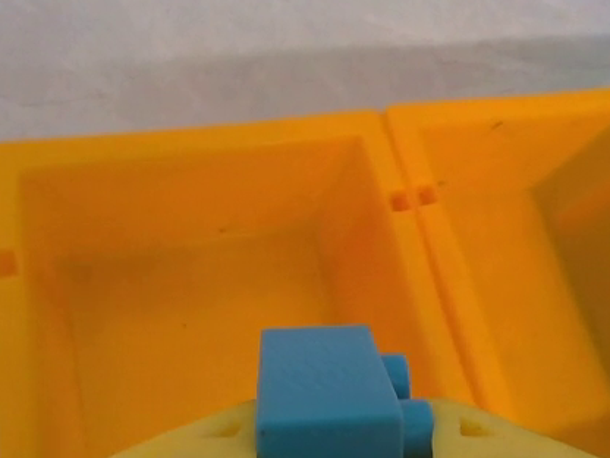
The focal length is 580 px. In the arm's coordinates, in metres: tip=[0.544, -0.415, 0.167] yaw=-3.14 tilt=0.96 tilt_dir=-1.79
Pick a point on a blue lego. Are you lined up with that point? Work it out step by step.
Blue lego: pixel (329, 442)
Where the gripper would land if lowered vertically: (347, 434)
Gap right in the image: about -0.009 m
Gap up in the image: about -0.004 m
Image right, in the arm's axes = (cos(yaw), sin(yaw)) = (cos(-3.14), sin(-3.14)) = (-1.000, -0.002)
Image up, in the arm's axes = (-sin(yaw), cos(yaw)) = (0.002, -1.000)
Move = gap right * image right + gap up * image up = -0.009 * (-1.000, -0.002) + (-0.004) * (0.002, -1.000) = (0.009, 0.004) m
New position = tip + move = (0.544, -0.415) + (0.009, 0.004) = (0.553, -0.411) m
Distance to move = sqrt(0.009^2 + 0.004^2) = 0.010 m
Lined up (within 0.02 m)? 0.010 < 0.02, so yes
